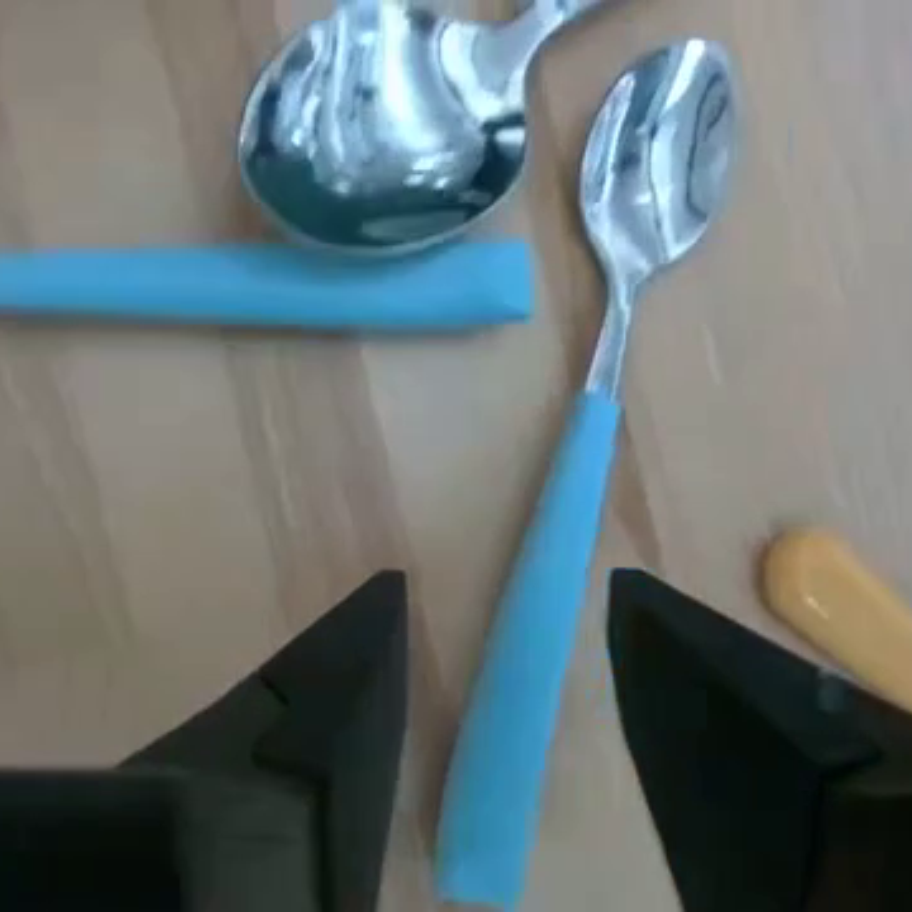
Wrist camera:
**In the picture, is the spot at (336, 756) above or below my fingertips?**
Below.

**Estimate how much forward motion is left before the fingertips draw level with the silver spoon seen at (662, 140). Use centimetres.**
About 6.4 cm.

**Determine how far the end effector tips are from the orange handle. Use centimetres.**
About 8.4 cm.

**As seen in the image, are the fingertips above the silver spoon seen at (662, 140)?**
No.

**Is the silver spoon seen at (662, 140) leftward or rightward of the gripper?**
Right.

